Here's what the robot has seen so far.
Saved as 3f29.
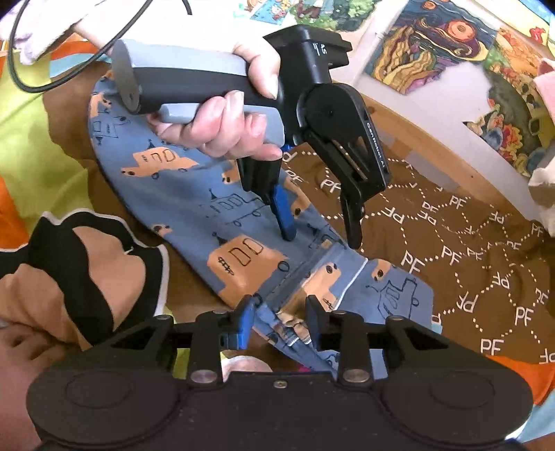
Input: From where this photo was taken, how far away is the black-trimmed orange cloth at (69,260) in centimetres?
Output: 11.8cm
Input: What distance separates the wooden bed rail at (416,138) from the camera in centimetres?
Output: 51.0cm
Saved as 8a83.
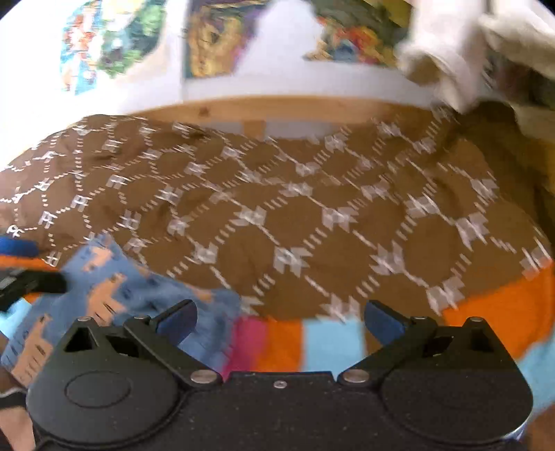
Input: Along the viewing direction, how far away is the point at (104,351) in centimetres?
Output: 5.7cm
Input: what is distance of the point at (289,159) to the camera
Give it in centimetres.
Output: 44.0cm
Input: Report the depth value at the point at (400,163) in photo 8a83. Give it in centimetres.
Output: 32.1cm
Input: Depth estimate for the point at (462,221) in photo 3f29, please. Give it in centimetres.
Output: 41.5cm
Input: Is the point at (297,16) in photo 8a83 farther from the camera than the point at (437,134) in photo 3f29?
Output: nope
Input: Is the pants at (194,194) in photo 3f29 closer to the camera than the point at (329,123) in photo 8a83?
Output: yep
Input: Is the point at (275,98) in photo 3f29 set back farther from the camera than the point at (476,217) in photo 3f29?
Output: nope
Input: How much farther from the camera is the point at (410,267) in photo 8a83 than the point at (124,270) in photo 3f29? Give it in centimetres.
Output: 8.9cm
